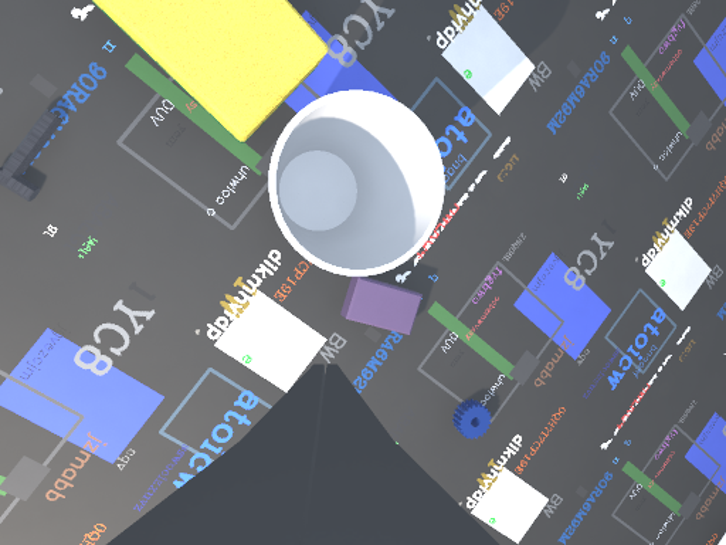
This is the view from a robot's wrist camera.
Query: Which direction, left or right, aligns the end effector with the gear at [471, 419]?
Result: Right.
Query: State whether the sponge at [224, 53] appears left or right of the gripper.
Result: Left.
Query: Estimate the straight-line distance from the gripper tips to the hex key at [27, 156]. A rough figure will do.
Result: About 9 inches.
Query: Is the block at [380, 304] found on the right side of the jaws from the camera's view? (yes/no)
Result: Yes.
